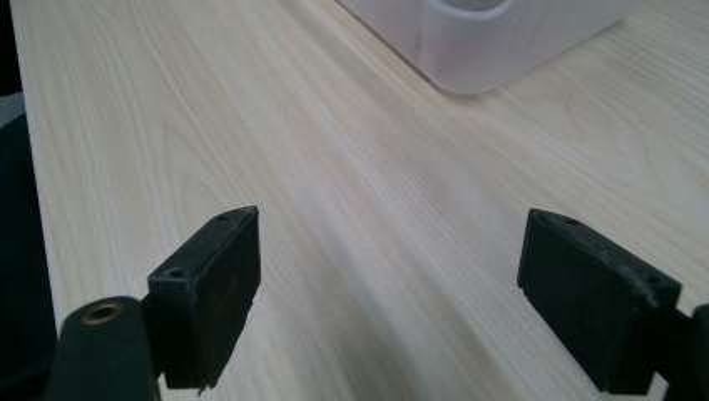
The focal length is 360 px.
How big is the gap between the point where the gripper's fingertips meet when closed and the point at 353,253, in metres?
0.040

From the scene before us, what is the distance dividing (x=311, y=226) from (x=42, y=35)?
26.7cm

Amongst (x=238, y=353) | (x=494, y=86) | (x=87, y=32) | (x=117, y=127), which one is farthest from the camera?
(x=87, y=32)

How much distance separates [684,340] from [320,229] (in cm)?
11.9

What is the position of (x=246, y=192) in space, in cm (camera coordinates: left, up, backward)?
(5.0, 0.3, -16.9)

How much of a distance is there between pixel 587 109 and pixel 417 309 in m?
0.130

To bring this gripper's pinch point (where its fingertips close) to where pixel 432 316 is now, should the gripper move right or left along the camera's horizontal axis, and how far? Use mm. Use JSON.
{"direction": "right", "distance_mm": 20}

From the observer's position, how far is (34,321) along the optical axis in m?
0.190

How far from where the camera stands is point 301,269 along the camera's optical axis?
0.482 ft

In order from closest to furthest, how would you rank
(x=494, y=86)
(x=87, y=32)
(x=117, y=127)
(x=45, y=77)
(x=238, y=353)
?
(x=238, y=353), (x=494, y=86), (x=117, y=127), (x=45, y=77), (x=87, y=32)

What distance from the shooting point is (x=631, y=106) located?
0.173 meters

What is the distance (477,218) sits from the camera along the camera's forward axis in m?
0.151

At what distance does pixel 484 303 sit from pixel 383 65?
13.9 centimetres

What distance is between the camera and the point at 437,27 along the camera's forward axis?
153 mm

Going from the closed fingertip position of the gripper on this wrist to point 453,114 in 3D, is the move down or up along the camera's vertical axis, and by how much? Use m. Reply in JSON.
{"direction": "up", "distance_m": 0.050}

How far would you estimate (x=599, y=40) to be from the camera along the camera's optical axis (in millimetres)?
199

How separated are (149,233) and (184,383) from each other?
0.117 metres

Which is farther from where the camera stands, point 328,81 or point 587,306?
point 328,81

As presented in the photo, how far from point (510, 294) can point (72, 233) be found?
0.634 ft

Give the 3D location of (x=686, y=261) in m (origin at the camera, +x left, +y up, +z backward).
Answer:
(-0.122, -0.022, -0.132)

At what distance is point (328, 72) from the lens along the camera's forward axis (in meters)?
0.208

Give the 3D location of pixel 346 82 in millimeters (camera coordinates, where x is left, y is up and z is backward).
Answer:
(4, 65, -202)

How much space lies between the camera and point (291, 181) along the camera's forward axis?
171mm

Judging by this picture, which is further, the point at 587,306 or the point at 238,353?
the point at 238,353

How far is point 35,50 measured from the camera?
25.2cm

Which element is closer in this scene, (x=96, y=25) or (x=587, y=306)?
(x=587, y=306)

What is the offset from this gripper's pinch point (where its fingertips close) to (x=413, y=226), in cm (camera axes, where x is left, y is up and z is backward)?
(-1.6, -0.4, -4.0)
